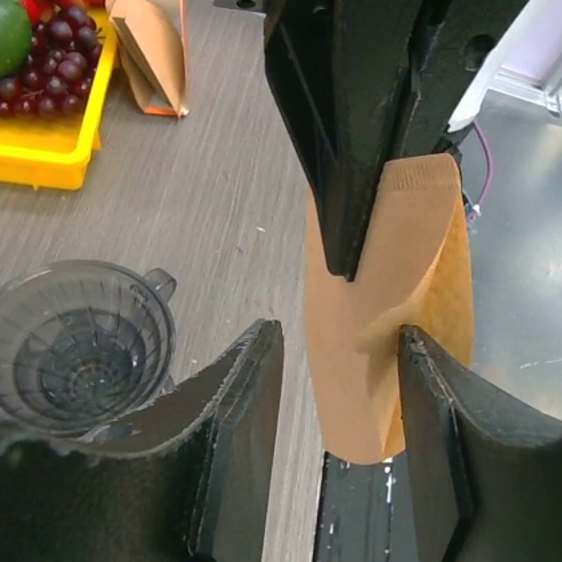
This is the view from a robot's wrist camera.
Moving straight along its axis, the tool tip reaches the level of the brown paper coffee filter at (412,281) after 0.007 m.
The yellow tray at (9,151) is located 0.434 m from the end effector's fingertips.
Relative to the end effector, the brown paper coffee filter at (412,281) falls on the right.
